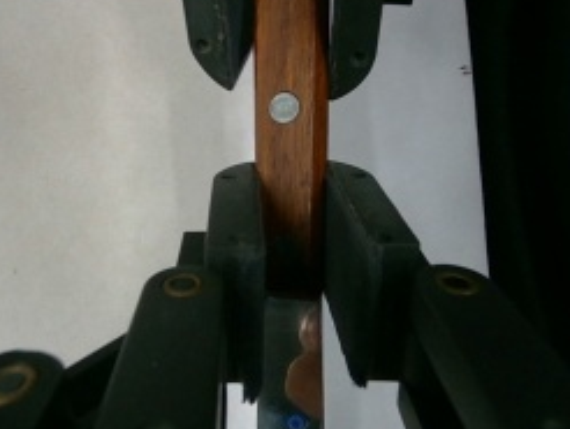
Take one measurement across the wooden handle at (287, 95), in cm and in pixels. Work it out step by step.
Physical span: about 1.2 cm
Endpoints: (256, 95), (327, 95)
Span in the image = 327 - 256 = 71 px
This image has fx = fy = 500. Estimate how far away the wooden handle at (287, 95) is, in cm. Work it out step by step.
Distance from the camera = focal length * physical span / span in the image = 500 * 1.2 / 71 = 8.5 cm
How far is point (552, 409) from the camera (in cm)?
4.7
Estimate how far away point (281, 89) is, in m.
0.09
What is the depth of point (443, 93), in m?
0.15
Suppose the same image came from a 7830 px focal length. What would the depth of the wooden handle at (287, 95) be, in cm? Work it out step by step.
Distance from the camera = focal length * physical span / span in the image = 7830 * 1.2 / 71 = 132.3 cm
